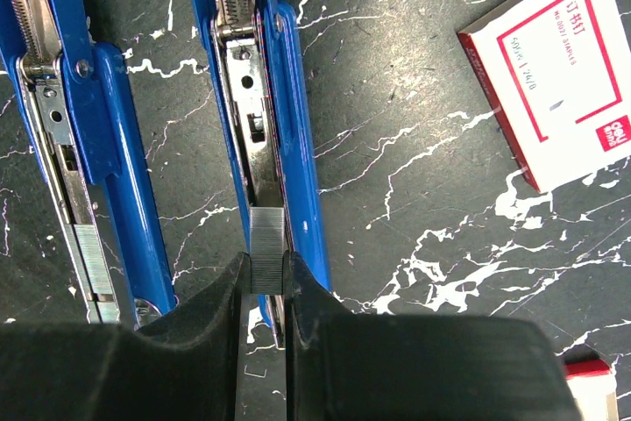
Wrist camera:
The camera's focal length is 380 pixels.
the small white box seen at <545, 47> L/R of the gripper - Right
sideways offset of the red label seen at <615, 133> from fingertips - Right 4.8 inches
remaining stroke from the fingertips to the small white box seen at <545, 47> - 1.4 inches
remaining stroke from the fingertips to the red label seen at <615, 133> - 0.9 inches
